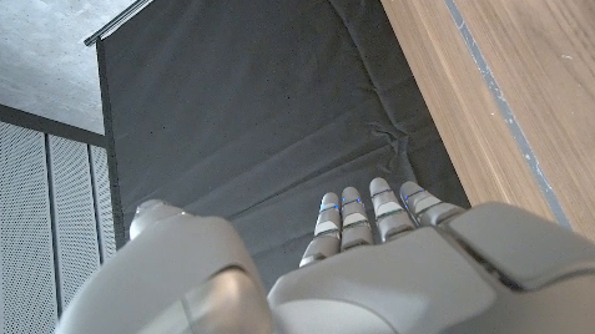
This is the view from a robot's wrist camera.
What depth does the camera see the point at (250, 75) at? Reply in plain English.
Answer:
Estimated at 747 mm.
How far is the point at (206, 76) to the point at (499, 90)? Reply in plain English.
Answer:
I get 718 mm.
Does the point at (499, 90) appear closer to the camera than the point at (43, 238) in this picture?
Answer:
yes
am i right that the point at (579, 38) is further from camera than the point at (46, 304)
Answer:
no
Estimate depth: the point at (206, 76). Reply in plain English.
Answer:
Somewhere near 804 mm.
